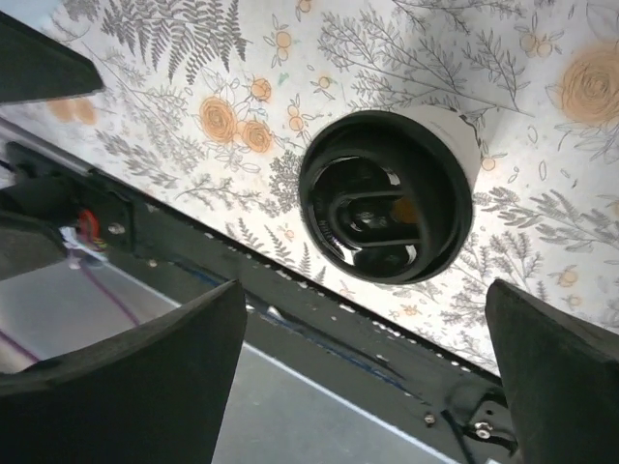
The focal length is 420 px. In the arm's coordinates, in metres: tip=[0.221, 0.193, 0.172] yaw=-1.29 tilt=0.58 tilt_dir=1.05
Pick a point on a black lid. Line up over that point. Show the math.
Black lid: at (385, 198)
Spot straight below the gripper: (408, 236)
Offset right in the image ≈ -0.012 m
Offset up in the image ≈ 0.016 m
Image right, in the arm's axes = (cos(yaw), sin(yaw)) = (cos(-1.29), sin(-1.29)) = (0.277, -0.961)
Image up, in the arm's axes = (-sin(yaw), cos(yaw)) = (0.961, 0.277)
Move = offset right × image right + offset up × image up = -0.012 × (0.277, -0.961) + 0.016 × (0.961, 0.277) = (0.012, 0.016) m
Goal = tip + move = (0.221, 0.193) + (0.012, 0.016) = (0.233, 0.209) m
Length of the move = √(0.012² + 0.016²) = 0.02000 m
Already lined up (within 0.02 m)? 0.02000 ≥ 0.02, so no
